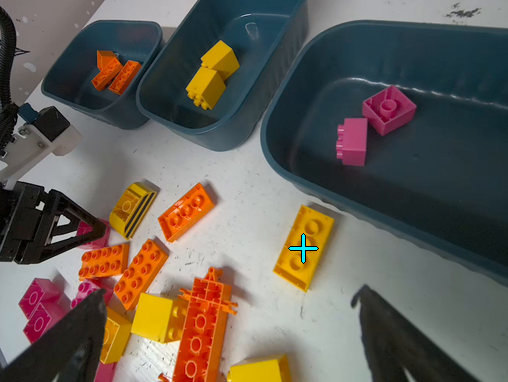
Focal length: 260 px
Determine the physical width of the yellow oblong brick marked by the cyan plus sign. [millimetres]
33

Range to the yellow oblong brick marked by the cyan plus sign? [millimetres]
229

